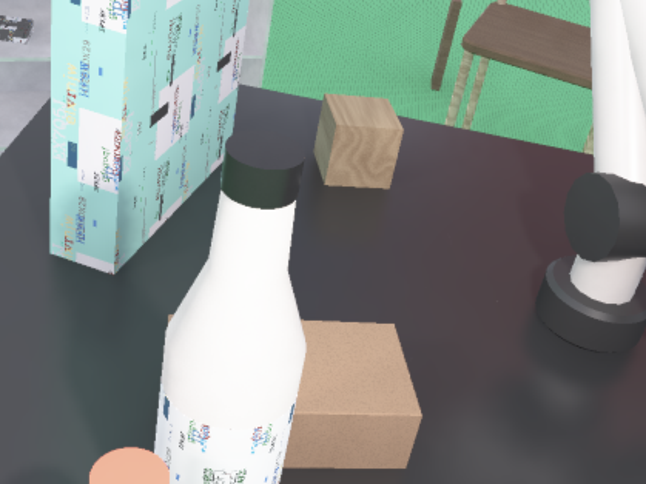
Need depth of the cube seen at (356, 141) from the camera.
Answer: 76.7 centimeters.
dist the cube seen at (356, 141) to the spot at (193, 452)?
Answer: 42.6 centimeters.
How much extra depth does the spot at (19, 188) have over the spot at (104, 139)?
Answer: 12.5 centimeters.
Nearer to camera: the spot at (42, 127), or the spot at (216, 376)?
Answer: The spot at (216, 376).
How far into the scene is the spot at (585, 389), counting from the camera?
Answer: 61.7 centimeters.
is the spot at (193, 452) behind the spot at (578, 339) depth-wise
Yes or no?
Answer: No.
